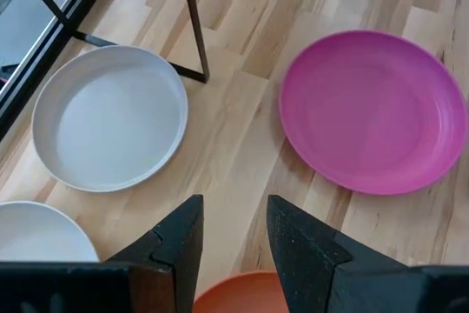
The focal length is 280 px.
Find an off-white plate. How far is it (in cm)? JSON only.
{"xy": [110, 113], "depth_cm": 34.9}
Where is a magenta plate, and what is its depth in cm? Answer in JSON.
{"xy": [373, 105], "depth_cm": 32.8}
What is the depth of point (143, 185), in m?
0.32
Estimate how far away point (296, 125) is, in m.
0.32
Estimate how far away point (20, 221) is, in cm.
31.7
